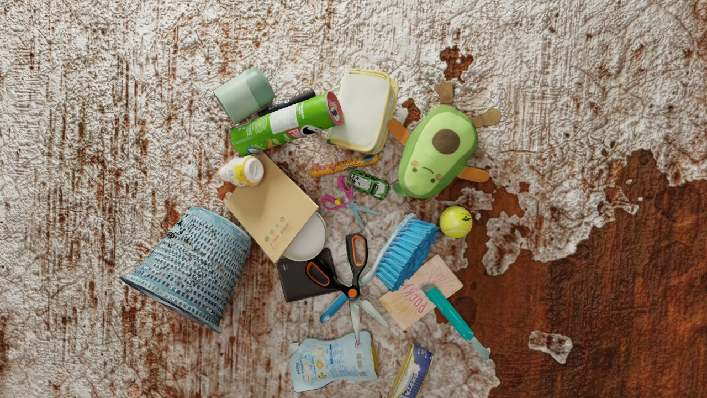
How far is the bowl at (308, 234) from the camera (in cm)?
106.8
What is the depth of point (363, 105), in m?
1.021
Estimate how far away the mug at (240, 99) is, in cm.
107.1
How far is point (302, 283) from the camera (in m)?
1.083
